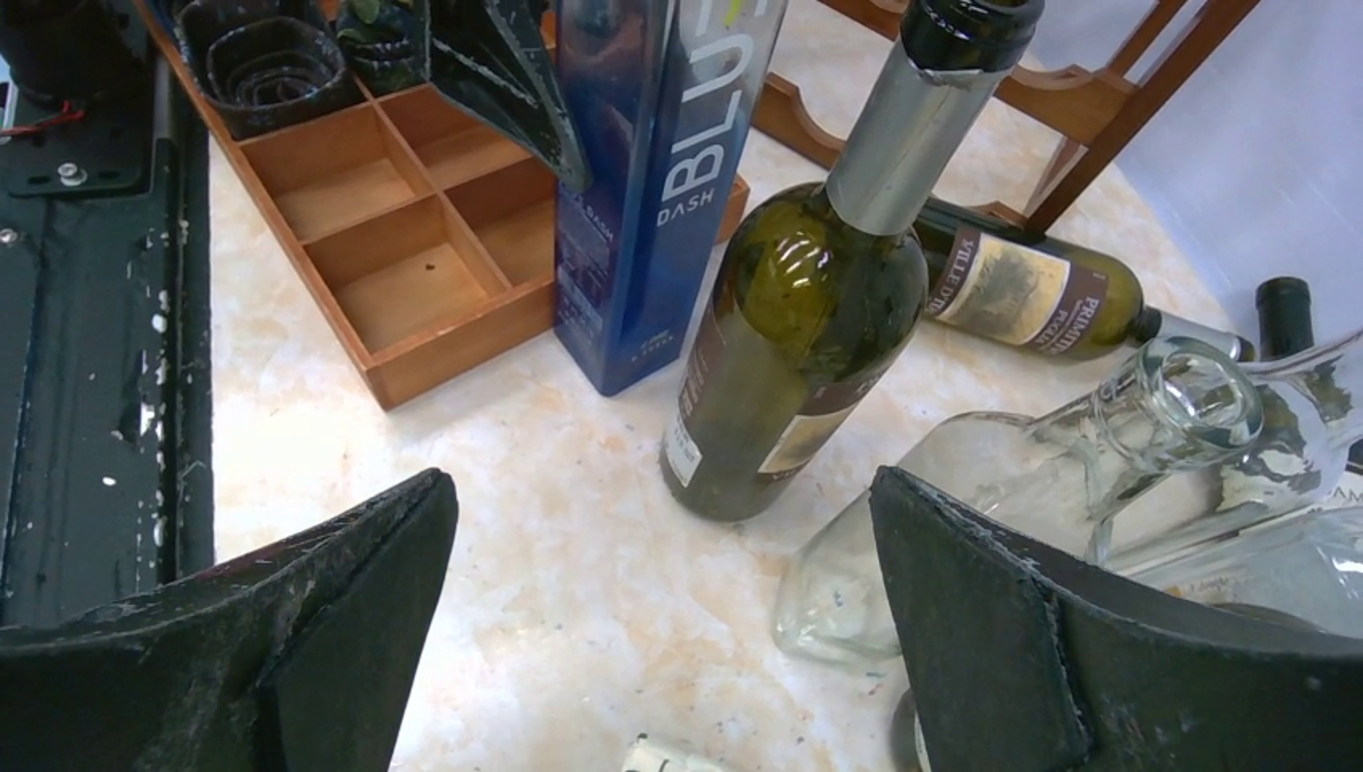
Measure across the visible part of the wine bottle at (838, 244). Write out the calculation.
Actual size ≈ 6.4 cm
Edge pixels: (754, 211), (927, 280)
Size in the image = √((927 − 754)² + (280 − 211)²) = 186 px
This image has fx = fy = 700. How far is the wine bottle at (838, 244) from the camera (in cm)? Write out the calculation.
Distance from the camera = focal length × actual size ÷ size in the image = 700 × 6.4 ÷ 186 = 24.1 cm
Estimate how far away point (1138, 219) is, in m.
0.574
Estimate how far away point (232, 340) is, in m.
0.396
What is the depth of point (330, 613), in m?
0.094
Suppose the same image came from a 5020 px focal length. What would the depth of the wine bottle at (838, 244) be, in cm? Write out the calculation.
Distance from the camera = focal length × actual size ÷ size in the image = 5020 × 6.4 ÷ 186 = 172.7 cm
